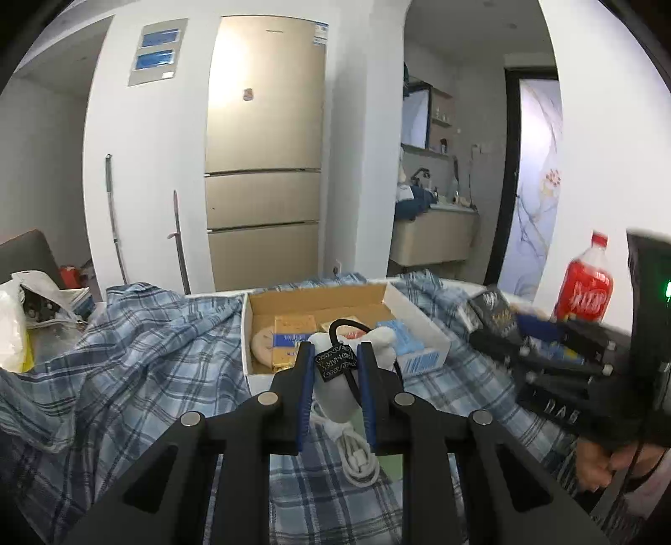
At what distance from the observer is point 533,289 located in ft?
5.010

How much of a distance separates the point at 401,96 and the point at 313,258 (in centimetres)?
106.0

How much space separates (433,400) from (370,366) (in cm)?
20.4

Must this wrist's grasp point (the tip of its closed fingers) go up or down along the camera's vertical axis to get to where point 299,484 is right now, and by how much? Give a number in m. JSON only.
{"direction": "down", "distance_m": 0.127}

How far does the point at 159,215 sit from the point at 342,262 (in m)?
1.211

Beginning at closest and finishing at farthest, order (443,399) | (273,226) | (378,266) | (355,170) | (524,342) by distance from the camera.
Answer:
1. (524,342)
2. (443,399)
3. (273,226)
4. (355,170)
5. (378,266)

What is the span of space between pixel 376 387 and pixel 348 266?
1.484 meters

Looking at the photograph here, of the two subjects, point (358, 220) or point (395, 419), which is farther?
point (358, 220)

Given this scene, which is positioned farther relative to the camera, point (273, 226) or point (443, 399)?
point (273, 226)

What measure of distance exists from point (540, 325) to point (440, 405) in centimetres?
14.2

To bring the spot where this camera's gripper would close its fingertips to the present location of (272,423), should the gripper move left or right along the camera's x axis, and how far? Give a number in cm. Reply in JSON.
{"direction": "left", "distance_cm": 1.9}

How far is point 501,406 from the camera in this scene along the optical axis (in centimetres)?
23.2

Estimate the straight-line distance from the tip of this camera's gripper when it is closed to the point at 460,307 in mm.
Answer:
105

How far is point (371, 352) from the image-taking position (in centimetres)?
11.0

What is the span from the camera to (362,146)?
4.008 feet

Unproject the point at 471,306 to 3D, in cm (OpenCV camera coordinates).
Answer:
(10.0, 1.7, 17.0)

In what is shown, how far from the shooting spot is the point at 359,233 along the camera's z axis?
1412mm

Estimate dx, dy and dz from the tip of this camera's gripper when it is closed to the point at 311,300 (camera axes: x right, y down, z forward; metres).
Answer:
(-0.038, -0.006, 0.281)

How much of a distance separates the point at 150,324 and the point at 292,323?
0.732 feet

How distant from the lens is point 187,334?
0.307 metres

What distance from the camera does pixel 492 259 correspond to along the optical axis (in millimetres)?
1843

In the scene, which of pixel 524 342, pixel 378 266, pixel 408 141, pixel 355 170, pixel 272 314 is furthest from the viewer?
pixel 408 141

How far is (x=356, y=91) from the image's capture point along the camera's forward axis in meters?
1.164

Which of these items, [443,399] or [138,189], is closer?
[443,399]

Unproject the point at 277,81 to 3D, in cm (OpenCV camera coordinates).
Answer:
(-24.9, -87.3, 84.3)

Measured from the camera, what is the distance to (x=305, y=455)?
188 millimetres

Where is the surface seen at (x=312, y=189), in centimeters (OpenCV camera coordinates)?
(-10.6, -42.5, 112.2)
